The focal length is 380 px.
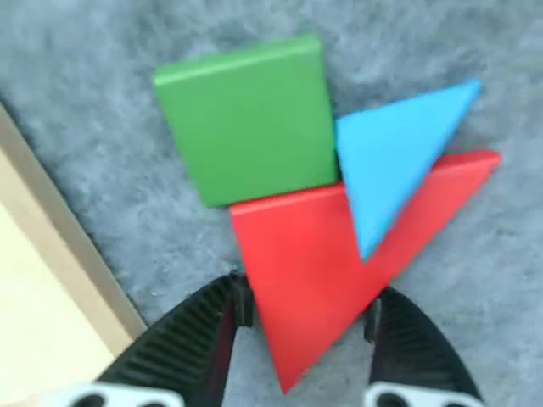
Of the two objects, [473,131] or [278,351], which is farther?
[278,351]

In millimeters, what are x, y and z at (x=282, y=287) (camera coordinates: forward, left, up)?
(109, 0, -24)

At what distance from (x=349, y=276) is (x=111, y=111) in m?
0.077

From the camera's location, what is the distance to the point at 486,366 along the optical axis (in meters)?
0.130

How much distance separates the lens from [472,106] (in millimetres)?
95

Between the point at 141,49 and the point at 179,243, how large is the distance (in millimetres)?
53

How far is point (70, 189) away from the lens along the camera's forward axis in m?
0.107

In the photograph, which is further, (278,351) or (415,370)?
(278,351)

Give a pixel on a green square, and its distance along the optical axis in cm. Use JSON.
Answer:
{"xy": [251, 118], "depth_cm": 8.8}

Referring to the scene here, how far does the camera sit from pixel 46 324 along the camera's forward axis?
12.4 centimetres

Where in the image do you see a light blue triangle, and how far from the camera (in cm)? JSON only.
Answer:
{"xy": [400, 162], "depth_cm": 8.6}

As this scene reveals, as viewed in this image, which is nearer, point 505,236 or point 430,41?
point 430,41

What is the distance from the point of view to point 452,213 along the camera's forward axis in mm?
99

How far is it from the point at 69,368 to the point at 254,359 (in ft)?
0.209

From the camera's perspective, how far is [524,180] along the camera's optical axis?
103 mm

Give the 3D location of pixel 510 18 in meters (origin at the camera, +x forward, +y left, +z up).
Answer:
(0.087, -0.052, 0.042)

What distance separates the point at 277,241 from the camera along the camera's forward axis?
102 mm

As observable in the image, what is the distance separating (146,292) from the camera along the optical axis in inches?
4.77

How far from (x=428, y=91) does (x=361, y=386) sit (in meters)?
0.102
